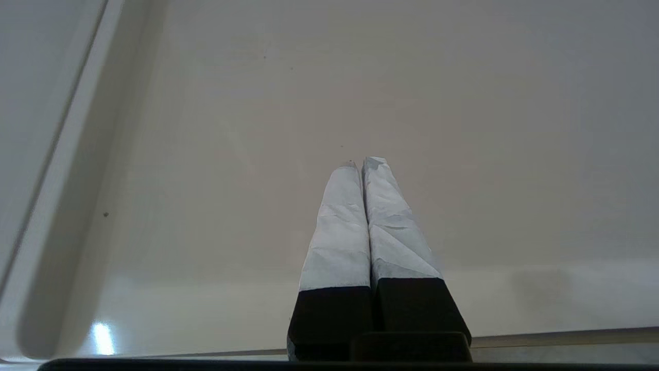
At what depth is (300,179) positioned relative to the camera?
228 mm

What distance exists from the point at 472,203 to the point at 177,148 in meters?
0.209

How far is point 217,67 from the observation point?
27.2cm

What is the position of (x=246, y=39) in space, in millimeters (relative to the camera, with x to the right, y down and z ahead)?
(-70, -127, 281)

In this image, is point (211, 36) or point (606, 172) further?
point (211, 36)

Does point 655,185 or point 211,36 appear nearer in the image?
point 655,185

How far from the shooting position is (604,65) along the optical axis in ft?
0.826

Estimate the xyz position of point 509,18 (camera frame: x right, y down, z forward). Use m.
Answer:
(0.150, -0.143, 0.276)

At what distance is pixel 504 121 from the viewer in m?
0.238

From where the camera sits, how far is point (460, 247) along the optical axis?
8.02 inches

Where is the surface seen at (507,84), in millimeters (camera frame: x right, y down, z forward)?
(134, -79, 250)

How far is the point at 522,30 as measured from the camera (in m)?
0.270

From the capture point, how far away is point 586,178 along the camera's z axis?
0.216m

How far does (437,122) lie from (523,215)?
0.277 ft

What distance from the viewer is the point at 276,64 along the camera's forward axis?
26.9 cm

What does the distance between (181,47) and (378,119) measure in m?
0.181

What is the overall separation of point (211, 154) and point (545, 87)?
25.2 cm

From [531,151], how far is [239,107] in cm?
21.3

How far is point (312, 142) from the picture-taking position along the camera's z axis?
0.786ft

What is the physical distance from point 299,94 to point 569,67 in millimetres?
208
